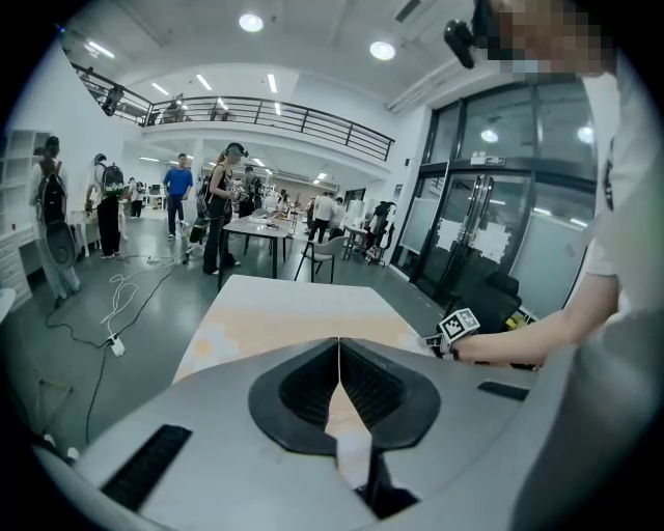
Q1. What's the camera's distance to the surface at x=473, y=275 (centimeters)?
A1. 202.9 cm

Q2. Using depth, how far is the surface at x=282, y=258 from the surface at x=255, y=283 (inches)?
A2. 89.2 in

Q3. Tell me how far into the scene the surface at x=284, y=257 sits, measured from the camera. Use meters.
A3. 2.651 m

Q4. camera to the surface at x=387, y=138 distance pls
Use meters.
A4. 3.815 m

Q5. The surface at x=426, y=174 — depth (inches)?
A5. 122.5 in

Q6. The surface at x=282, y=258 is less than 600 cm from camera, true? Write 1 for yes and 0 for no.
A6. 1

